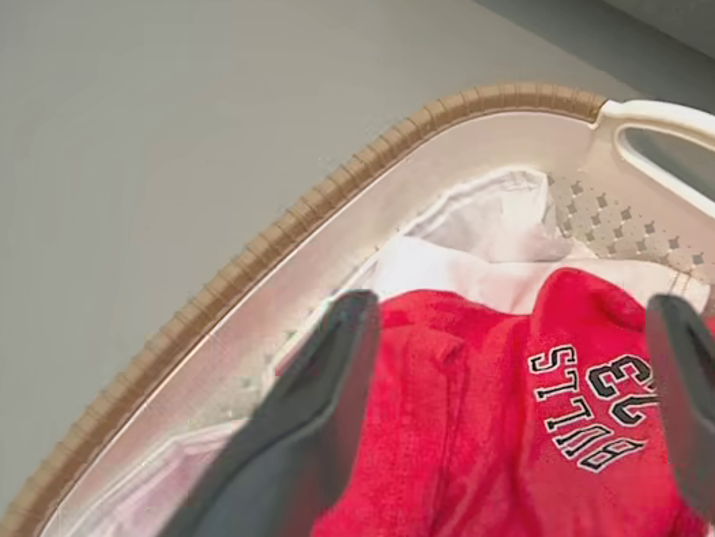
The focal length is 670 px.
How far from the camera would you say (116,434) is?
255 mm

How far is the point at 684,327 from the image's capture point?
0.099 meters

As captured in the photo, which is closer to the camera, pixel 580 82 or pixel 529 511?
pixel 529 511

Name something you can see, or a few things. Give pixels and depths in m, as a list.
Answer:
- clothing (493, 518): 0.241 m

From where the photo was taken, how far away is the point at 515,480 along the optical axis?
247 millimetres

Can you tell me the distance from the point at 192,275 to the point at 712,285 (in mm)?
320

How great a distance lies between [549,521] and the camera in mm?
231

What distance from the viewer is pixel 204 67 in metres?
0.535

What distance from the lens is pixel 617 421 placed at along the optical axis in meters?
0.250

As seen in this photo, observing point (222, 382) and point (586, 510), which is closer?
point (586, 510)

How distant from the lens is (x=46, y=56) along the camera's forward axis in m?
0.562

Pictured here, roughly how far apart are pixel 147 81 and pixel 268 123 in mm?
102

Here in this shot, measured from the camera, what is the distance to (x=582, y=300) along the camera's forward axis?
28.9 centimetres

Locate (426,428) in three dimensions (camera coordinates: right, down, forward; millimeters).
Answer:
(27, 62, 255)

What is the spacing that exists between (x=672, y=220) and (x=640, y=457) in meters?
0.112

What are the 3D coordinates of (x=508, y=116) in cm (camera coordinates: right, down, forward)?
(6.8, -6.9, 29.5)

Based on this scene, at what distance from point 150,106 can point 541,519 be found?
1.375 ft
